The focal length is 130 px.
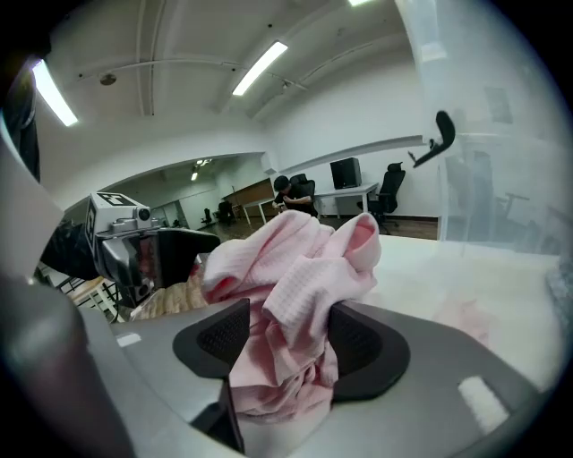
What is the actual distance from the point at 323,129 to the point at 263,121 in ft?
6.364

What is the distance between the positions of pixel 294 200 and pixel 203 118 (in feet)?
9.501

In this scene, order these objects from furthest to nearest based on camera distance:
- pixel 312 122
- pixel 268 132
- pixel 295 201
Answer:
pixel 268 132
pixel 312 122
pixel 295 201

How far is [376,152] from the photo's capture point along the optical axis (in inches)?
78.14

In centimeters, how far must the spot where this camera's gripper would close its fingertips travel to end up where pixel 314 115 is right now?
339.3

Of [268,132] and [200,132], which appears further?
[268,132]

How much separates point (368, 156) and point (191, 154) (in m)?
3.486

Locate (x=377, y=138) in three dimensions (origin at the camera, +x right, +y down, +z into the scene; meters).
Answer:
(1.555, -1.632, 1.804)

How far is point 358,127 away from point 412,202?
1.670 m

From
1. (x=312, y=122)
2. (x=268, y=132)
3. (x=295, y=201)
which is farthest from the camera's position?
(x=268, y=132)

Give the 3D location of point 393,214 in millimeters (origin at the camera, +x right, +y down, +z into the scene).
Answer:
(2073, -356, 2240)

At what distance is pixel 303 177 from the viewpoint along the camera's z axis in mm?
1993

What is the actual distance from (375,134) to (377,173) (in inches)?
27.54

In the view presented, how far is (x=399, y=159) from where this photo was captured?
176.2cm

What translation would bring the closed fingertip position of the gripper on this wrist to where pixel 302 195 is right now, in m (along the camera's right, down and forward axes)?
(0.219, -0.582, 1.783)

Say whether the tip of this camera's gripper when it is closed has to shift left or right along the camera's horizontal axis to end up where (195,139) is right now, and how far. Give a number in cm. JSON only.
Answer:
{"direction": "left", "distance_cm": 192.2}

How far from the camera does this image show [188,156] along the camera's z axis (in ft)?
7.102

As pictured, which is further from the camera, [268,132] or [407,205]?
[268,132]

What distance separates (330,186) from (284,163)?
1.451 metres

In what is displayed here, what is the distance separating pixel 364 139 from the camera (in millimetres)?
1953

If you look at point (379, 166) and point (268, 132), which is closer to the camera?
point (379, 166)

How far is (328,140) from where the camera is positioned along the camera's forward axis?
242.2cm

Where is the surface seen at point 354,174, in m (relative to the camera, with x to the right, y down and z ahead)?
(1.116, -0.951, 2.001)

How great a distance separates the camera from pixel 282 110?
2.672 metres

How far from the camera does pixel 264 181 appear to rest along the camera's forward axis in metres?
4.339

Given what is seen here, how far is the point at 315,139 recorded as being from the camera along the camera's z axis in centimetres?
257.0
